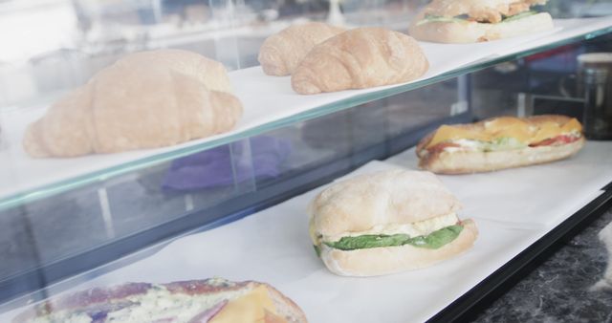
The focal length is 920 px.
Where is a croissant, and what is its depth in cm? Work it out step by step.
Position in the image: (138, 107)
Endpoints: (25, 134), (229, 86)
Apparent size = √((229 − 25)² + (134 − 86)²) = 210 px
Real size ≈ 13.9 cm
Distance from the camera = focal length × real size ÷ apparent size = 920 × 13.9 ÷ 210 = 60.9 cm
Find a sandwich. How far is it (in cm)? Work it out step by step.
Position in the image: (388, 223)
Endpoints: (310, 226), (472, 221)
Apparent size = √((472 − 310)² + (226 − 221)²) = 162 px
Real size ≈ 14.0 cm
Distance from the camera = focal length × real size ÷ apparent size = 920 × 14.0 ÷ 162 = 79.5 cm
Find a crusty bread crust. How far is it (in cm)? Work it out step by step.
Position in the image: (494, 157)
Endpoints: (420, 161), (584, 141)
Apparent size = √((584 − 420)² + (161 − 141)²) = 165 px
Real size ≈ 17.7 cm
Distance from the camera = focal length × real size ÷ apparent size = 920 × 17.7 ÷ 165 = 98.7 cm
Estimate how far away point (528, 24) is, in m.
0.873
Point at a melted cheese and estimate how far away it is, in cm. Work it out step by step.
Position in the image: (507, 132)
Endpoints: (432, 138), (581, 128)
Apparent size = √((581 − 432)² + (138 − 128)²) = 149 px
Real size ≈ 16.2 cm
Distance from the camera = focal length × real size ÷ apparent size = 920 × 16.2 ÷ 149 = 100.0 cm
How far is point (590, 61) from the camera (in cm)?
102.3
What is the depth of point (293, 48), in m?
0.773
